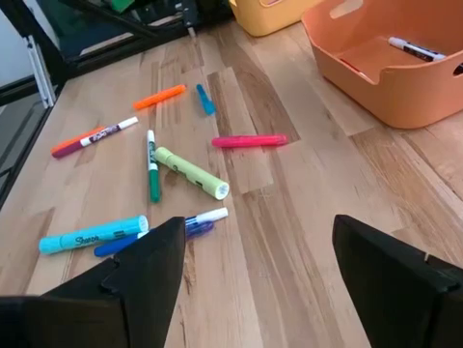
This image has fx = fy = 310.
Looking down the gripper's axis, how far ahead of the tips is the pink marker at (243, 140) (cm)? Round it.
25 centimetres.
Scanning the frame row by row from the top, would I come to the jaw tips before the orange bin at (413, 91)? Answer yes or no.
No.
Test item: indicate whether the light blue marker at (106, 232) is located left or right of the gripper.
Left.
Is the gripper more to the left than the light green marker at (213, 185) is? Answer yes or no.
No.
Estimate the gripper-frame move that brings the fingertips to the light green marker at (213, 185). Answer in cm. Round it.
Left: 3 centimetres, then down: 6 centimetres, then forward: 19 centimetres.
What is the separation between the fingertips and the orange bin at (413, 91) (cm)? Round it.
23 centimetres.
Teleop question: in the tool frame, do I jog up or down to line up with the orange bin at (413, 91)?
Up.
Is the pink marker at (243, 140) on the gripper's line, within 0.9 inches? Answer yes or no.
No.
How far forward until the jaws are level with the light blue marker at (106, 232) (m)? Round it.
0.18 metres.
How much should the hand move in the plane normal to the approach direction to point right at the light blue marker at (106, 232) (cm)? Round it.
Left: 14 centimetres, then down: 11 centimetres.
